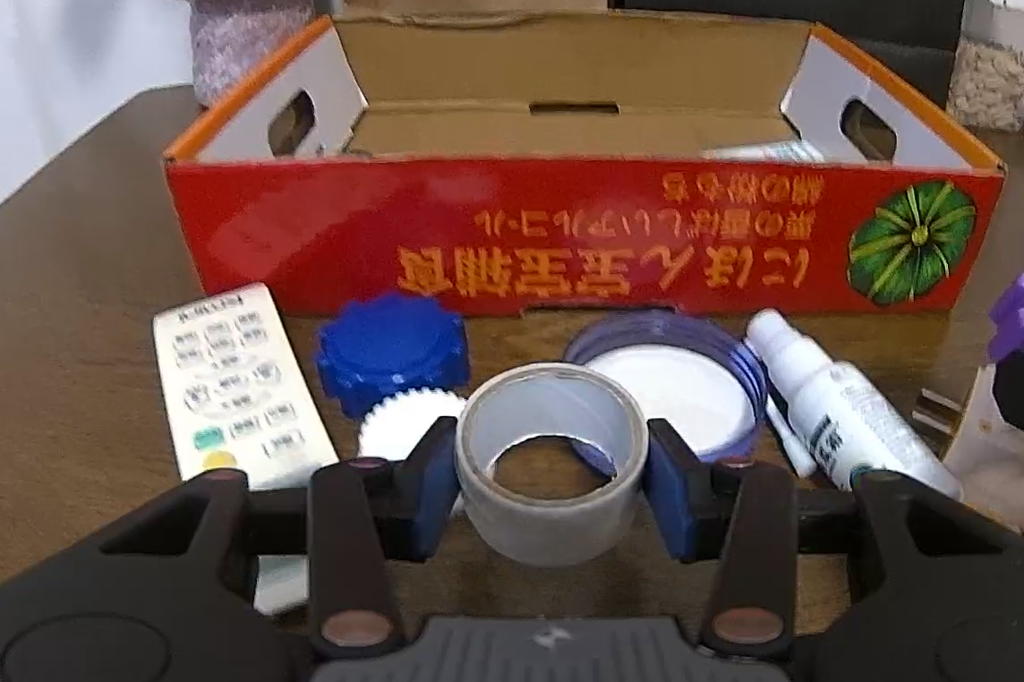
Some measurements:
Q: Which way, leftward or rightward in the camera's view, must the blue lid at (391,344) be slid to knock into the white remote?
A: Leftward
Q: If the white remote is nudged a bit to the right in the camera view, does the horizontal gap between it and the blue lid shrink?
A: Yes
